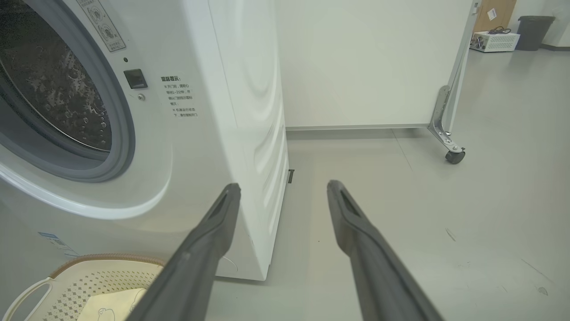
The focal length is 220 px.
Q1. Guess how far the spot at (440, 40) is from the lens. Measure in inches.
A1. Approximately 28.7 in.

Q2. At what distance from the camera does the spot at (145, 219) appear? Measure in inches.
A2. Approximately 15.7 in.

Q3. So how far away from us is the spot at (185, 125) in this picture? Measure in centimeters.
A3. Approximately 26.3 cm.

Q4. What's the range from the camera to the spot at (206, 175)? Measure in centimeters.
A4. Approximately 30.9 cm.

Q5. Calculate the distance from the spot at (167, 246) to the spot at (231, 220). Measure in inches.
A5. Approximately 17.3 in.

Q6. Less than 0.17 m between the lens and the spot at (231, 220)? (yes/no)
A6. Yes.

